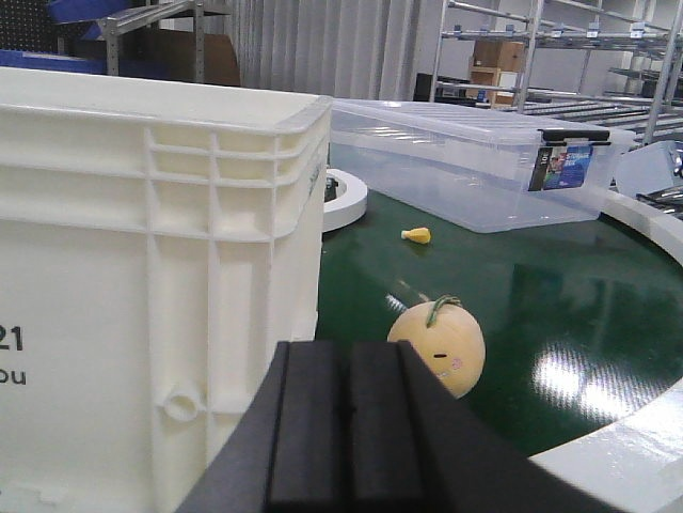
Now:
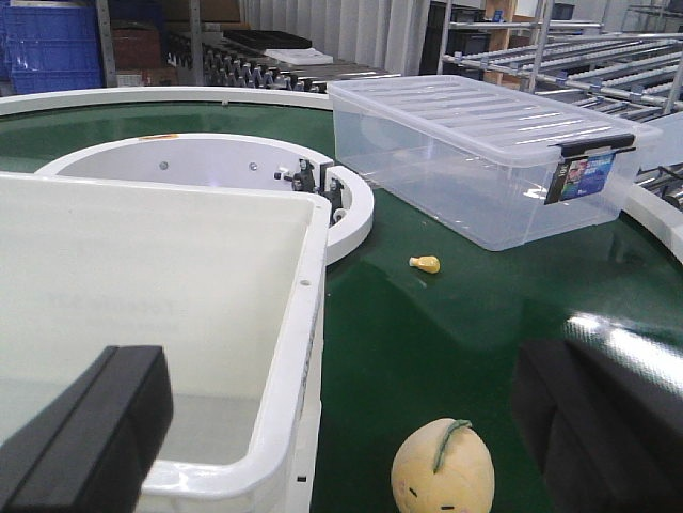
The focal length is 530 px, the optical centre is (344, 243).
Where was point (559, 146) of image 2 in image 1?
[540, 131]
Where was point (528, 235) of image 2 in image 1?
[514, 223]
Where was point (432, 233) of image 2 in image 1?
[424, 220]
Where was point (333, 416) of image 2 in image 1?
[328, 326]
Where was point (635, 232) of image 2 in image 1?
[615, 229]
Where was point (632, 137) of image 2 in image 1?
[607, 132]
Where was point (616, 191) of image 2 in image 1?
[594, 193]
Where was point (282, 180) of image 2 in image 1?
hidden
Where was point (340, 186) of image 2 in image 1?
[335, 184]
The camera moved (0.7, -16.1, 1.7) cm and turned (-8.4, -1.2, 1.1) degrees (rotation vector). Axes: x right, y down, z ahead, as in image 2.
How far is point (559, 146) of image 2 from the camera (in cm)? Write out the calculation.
In image 1: (540, 131)
Lens distortion: small
Corrected for the turn = (540, 131) rotated by (8.4, 1.2, -1.1) degrees = (559, 41)
Parallax in y = 41 - 146 = -105 px
Pixels from centre = 41 - 243 = -202 px
Depth = (focal length * move down - pixels from centre * move ahead) / parallax = (530 * (-16.1) - (-202) * 1.7) / (-105) = (-8533 - (-343.4)) / (-105) = -8189.6 / (-105) = 78.0 cm
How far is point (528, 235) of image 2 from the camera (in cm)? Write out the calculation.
In image 1: (514, 223)
Lens distortion: small
Corrected for the turn = (514, 223) rotated by (8.4, 1.2, -1.1) degrees = (528, 140)
Parallax in y = 140 - 235 = -95 px
Pixels from centre = 140 - 243 = -103 px
Depth = (focal length * move down - pixels from centre * move ahead) / parallax = (530 * (-16.1) - (-103) * 1.7) / (-95) = (-8533 - (-175.1)) / (-95) = -8357.9 / (-95) = 88.0 cm
